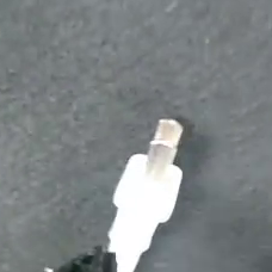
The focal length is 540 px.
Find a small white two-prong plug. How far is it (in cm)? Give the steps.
Pixel: (146, 198)
Edges: (113, 195), (171, 214)
Size in the image = sqrt((171 - 113)**2 + (214 - 195)**2) = 61 px
Physical size ~ 1.7 cm
Depth = focal length * physical size / size in the image = 540 * 1.7 / 61 = 15.0 cm
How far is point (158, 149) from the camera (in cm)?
14.4
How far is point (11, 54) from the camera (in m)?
0.14
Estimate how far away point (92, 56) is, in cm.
13.6
